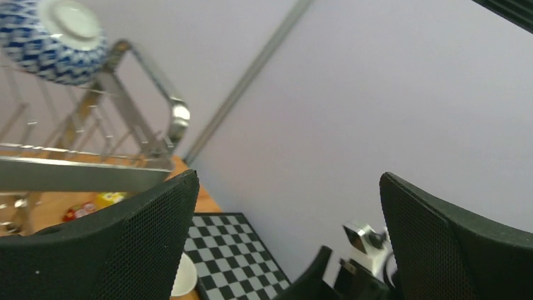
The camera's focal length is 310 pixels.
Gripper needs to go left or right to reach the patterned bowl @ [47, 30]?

left

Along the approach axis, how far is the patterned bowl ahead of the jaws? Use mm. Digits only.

212

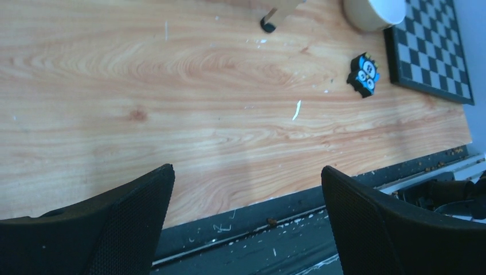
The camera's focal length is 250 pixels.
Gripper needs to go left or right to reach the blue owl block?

right

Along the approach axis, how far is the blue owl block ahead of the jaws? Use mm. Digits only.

263

